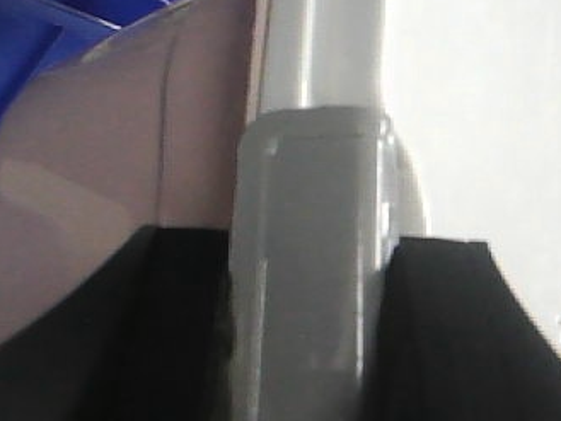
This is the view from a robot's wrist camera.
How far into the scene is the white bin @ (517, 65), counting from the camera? approximately 202 mm
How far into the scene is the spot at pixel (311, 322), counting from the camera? approximately 103 mm
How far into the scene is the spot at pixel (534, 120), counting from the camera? approximately 206 mm
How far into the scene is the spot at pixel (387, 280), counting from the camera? approximately 107 mm
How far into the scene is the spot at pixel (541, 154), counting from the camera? approximately 207 mm
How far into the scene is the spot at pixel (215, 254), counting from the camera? approximately 109 mm
